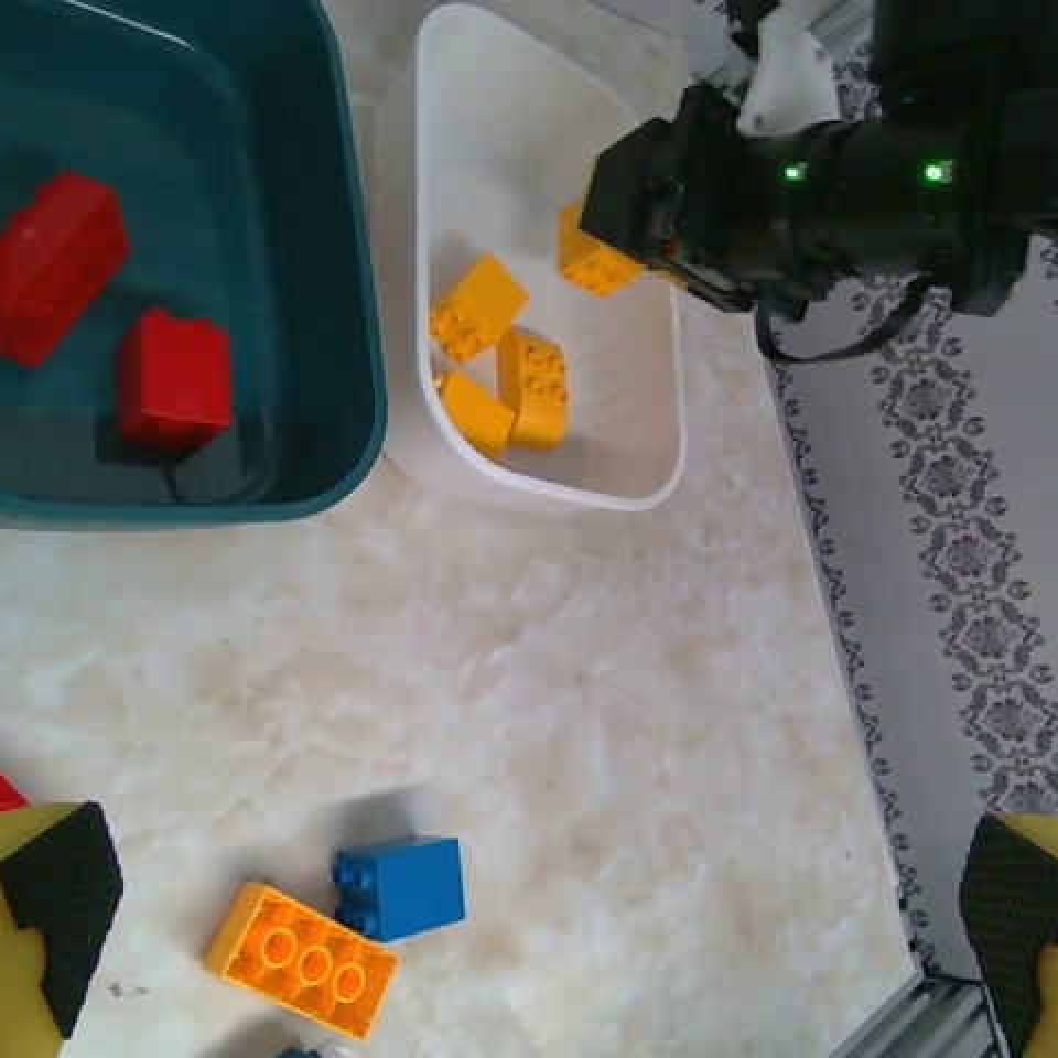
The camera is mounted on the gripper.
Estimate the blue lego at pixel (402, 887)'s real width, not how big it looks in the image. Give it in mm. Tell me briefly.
I'd estimate 48 mm.
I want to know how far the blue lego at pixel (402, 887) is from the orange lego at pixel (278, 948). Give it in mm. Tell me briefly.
48 mm
